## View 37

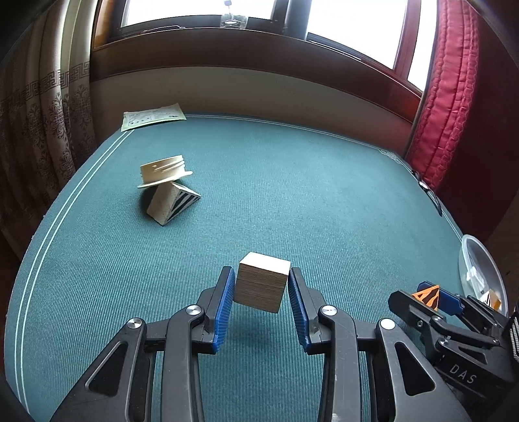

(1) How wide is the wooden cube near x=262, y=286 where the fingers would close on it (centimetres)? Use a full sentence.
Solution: To fit around the wooden cube near x=262, y=286, the fingers should spread 3.0 cm.
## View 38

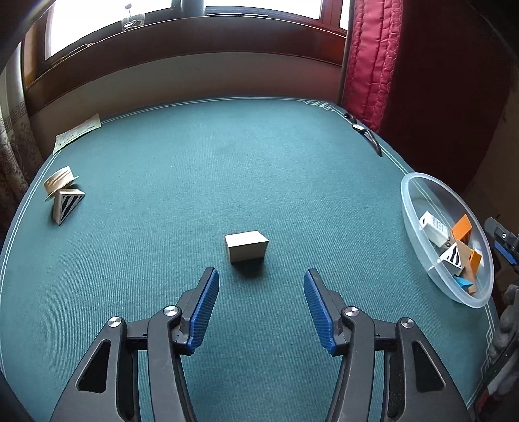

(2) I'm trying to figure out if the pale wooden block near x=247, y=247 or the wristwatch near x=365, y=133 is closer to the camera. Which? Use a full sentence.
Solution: Of the pale wooden block near x=247, y=247 and the wristwatch near x=365, y=133, the camera is closer to the pale wooden block.
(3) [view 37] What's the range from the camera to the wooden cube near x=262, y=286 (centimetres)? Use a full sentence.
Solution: Measured from the camera, the wooden cube near x=262, y=286 is 11.4 cm away.
